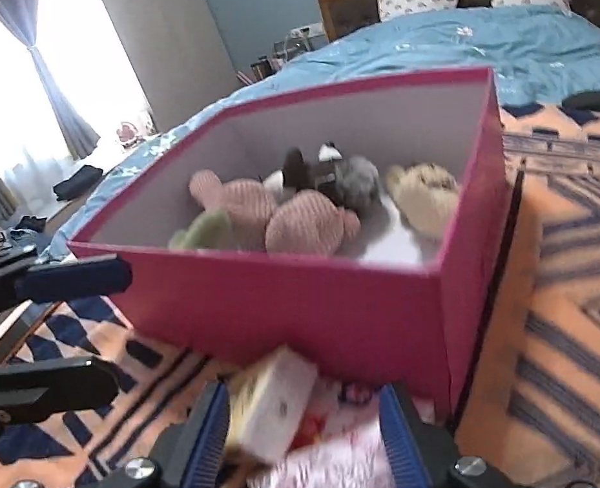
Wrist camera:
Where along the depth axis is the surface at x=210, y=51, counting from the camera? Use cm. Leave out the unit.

263.4

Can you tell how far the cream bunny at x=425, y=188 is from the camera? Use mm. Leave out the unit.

270

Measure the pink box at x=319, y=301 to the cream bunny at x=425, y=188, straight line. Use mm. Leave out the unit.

148

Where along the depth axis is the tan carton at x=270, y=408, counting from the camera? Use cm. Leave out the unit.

16.5

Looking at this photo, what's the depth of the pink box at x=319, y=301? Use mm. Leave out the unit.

164

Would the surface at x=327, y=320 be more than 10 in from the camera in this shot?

No.

